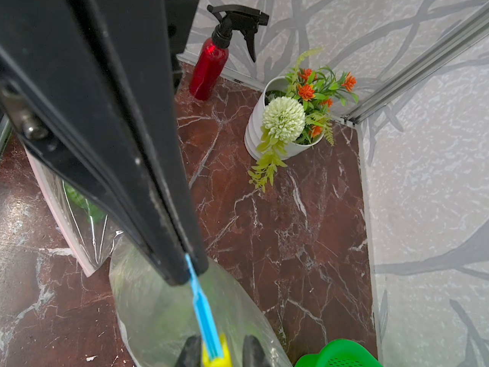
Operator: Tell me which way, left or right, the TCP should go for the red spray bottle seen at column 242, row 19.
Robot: Right!
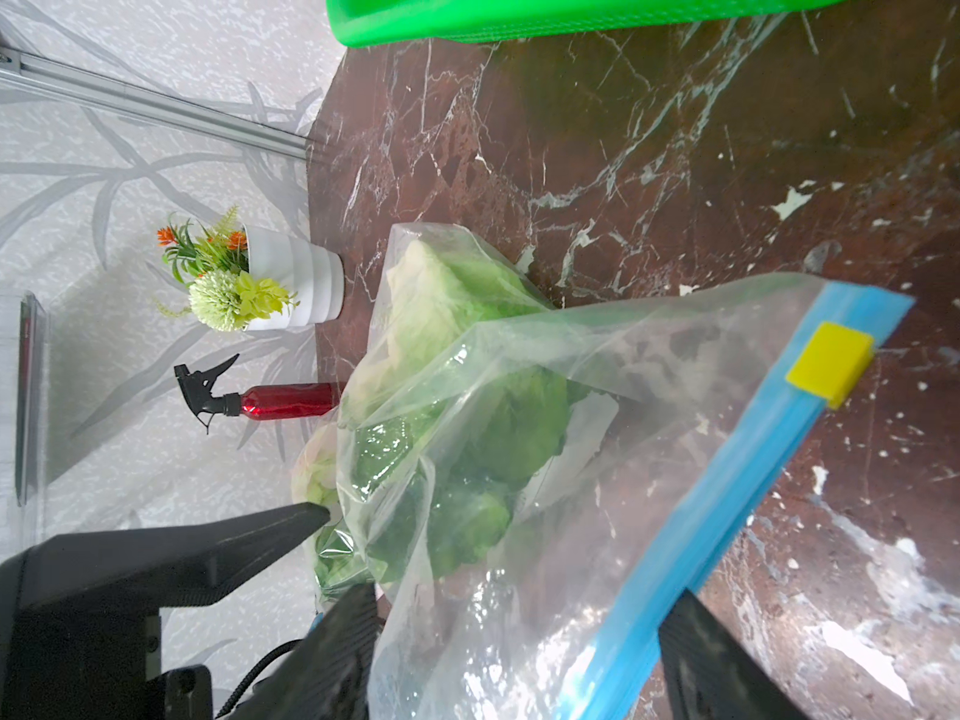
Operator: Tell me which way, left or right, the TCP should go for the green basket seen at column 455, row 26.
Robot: Left!
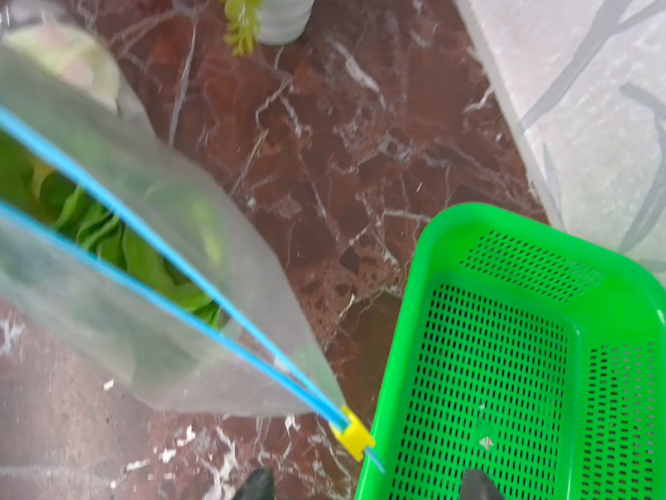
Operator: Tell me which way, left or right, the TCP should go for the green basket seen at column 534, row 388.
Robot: Right!
